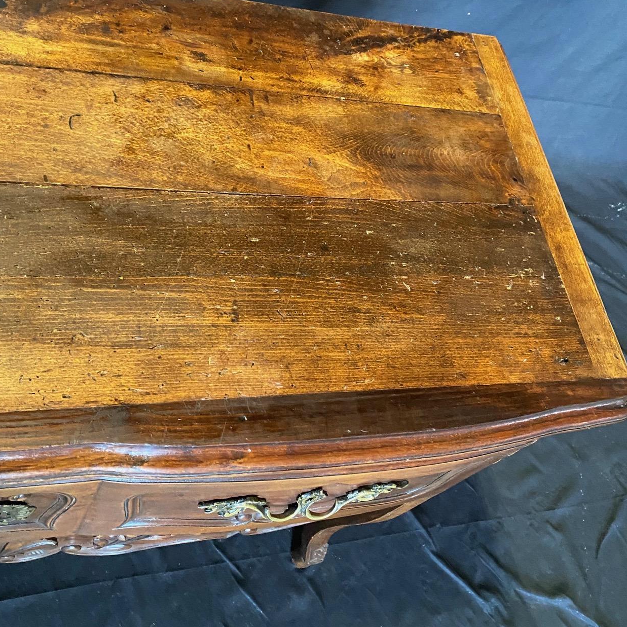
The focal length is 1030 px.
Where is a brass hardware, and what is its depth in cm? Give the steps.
Location: (299, 508)
Endpoints: (206, 512), (407, 485)
Size in pixels = sqrt((407 - 206)**2 + (512 - 485)**2) = 203 px
Physical size ~ 18.0 cm
Depth = focal length * physical size / size in pixels = 1030 * 18.0 / 203 = 91.3 cm
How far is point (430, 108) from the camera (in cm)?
105.9
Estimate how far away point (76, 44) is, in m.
0.969
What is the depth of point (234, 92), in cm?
99.2
